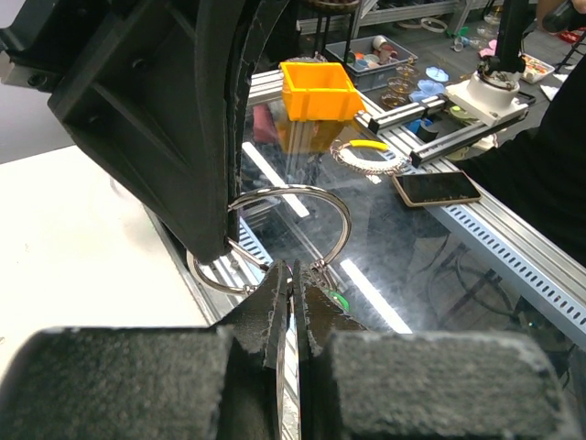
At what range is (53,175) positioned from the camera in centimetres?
60.0

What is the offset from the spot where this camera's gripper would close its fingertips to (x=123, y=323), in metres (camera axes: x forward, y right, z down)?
(0.306, -0.218, 0.109)

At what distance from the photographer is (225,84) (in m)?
0.137

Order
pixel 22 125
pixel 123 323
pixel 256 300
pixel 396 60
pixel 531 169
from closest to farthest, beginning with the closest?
pixel 256 300 < pixel 123 323 < pixel 22 125 < pixel 531 169 < pixel 396 60

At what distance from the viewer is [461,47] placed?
2.898 m

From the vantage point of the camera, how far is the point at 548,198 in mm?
761

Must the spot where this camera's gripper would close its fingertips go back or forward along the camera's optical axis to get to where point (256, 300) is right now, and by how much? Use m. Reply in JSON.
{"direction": "back", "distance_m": 0.051}

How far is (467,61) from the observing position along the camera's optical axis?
2731 mm

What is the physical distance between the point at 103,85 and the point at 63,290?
1.448 ft

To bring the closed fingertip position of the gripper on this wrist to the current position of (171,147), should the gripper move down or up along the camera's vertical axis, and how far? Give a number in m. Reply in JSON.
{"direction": "up", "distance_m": 0.048}

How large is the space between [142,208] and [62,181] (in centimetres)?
15.0

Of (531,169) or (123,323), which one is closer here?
(123,323)

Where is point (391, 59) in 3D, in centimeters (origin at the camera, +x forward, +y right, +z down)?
(253.5, 69.7, -116.8)

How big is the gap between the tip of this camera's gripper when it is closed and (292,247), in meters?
0.417

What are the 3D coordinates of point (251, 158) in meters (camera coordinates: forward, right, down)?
(0.691, -0.081, -0.126)

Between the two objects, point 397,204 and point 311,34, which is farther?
point 311,34

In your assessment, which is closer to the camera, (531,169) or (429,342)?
(429,342)

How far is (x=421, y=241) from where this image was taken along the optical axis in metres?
0.608

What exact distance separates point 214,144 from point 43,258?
496 millimetres

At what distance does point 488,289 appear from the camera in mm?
560

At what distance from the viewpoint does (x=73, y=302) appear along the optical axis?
0.464m

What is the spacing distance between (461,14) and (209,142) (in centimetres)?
363.7

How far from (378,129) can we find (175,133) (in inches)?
27.81

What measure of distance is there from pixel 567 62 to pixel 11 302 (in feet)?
13.150

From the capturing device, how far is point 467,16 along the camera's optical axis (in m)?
3.227

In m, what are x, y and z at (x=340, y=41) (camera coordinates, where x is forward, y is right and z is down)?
(2.379, 0.312, -1.212)

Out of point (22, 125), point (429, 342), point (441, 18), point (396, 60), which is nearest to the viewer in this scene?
point (429, 342)
